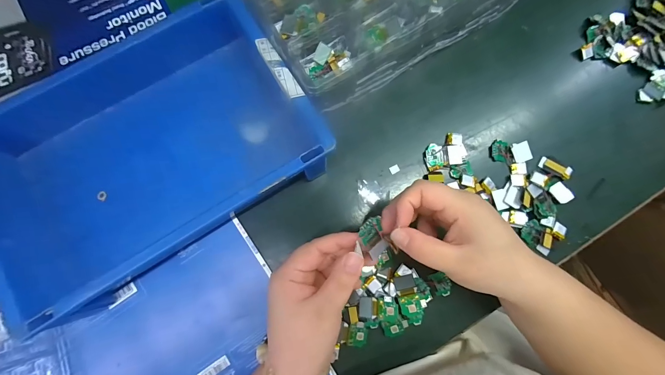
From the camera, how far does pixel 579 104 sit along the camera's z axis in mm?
345

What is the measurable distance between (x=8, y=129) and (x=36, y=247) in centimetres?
13.1

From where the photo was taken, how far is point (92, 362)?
286mm

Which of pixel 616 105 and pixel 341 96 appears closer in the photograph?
pixel 341 96

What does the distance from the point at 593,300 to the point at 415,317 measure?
150 millimetres

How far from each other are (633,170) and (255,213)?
443 mm

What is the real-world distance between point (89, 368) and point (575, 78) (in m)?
0.628

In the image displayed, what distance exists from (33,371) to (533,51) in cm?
64.7

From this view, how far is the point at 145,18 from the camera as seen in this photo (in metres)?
0.364

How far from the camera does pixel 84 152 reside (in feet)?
1.039

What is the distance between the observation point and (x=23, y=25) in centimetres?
36.4

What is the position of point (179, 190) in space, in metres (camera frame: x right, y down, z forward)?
(-0.167, 0.004, 0.312)

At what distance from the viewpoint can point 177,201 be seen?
0.307 metres

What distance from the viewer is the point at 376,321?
0.971 ft

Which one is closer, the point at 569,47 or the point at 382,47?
the point at 382,47

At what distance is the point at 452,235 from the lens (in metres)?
0.225

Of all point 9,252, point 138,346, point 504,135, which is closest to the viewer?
point 9,252

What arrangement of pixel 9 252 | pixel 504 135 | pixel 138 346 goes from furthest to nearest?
pixel 504 135, pixel 138 346, pixel 9 252

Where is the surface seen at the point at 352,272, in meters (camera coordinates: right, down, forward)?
(0.015, 0.064, 0.214)

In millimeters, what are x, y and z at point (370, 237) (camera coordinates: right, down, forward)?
(32, 42, 237)

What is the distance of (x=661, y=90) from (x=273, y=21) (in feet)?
1.515

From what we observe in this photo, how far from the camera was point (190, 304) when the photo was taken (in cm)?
29.4

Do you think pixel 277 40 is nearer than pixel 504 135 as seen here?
Yes
